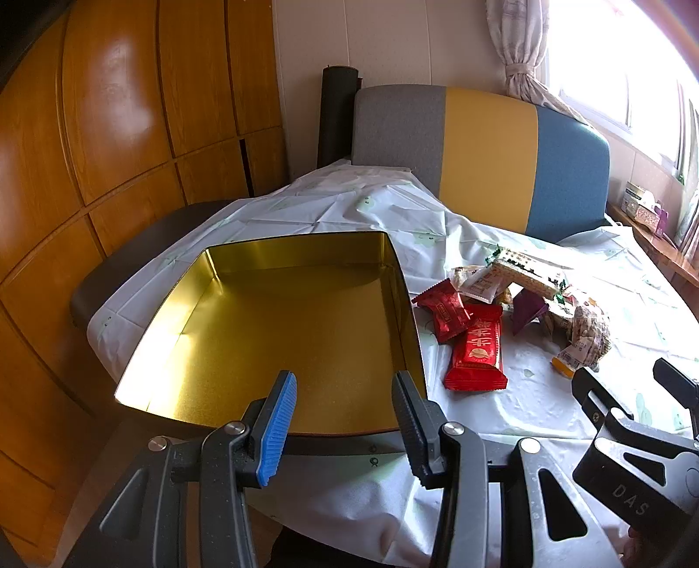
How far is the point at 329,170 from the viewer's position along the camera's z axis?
0.880 metres

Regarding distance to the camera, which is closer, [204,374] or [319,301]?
[204,374]

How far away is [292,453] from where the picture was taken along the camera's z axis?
189mm

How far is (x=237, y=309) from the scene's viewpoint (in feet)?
1.079

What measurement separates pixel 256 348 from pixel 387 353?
5.49 inches

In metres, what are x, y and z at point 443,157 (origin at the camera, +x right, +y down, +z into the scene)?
(0.380, -0.563, 0.857)

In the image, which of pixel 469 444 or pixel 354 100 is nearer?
pixel 469 444

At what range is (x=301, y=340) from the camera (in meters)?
0.285

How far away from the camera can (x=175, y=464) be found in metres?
0.061

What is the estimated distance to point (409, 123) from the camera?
0.849 metres

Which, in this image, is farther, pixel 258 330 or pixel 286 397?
pixel 258 330

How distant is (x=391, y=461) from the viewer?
0.597 ft

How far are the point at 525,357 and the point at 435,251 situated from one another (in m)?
0.218

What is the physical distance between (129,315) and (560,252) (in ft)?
2.664

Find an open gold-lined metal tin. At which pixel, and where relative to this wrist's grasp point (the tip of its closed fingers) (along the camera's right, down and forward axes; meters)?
[279, 332], offset (-0.071, -0.004, 0.164)

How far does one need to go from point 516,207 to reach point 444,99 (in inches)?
19.71

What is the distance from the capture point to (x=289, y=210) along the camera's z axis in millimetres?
557

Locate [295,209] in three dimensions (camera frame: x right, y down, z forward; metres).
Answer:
(-0.105, -0.209, 0.555)
